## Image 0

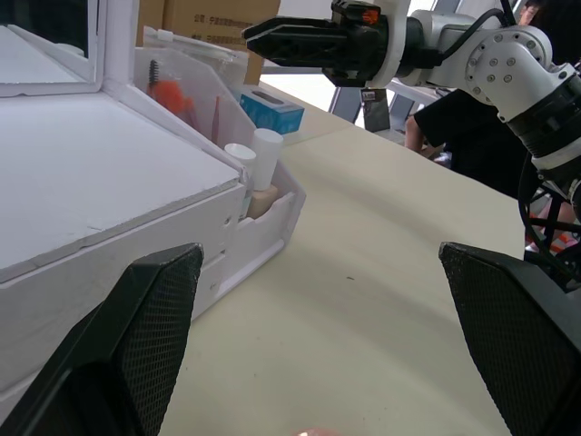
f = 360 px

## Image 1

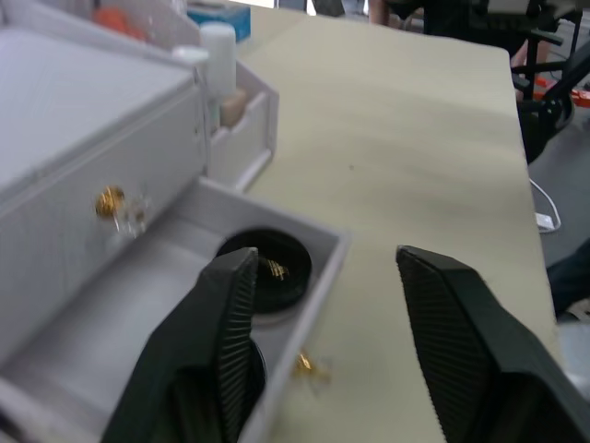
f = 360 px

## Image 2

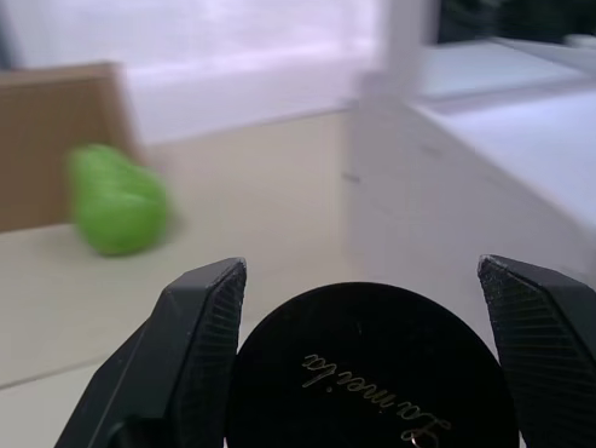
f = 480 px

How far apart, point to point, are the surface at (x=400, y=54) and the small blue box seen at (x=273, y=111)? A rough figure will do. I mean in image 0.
13 inches.
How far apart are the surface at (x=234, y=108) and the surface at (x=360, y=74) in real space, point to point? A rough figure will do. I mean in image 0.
5 inches.
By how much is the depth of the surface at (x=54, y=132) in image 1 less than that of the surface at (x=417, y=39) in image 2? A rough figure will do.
3 inches.
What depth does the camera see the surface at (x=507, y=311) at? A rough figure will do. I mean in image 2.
3 inches.
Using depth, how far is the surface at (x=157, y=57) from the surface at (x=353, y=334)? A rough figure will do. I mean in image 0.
12 inches.
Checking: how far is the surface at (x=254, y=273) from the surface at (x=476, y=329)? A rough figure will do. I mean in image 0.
10 inches.
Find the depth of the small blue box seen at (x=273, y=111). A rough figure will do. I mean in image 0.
24 inches.
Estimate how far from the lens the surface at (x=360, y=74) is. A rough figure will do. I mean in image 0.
12 inches.
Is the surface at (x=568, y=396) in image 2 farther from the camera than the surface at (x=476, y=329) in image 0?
No.
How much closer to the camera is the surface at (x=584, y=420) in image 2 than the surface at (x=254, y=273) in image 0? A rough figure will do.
10 inches.
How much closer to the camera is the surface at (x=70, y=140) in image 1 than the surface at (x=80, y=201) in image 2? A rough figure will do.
10 inches.
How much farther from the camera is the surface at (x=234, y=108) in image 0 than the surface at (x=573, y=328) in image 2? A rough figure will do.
11 inches.
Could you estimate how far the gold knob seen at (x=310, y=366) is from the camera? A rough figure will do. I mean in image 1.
8 inches.
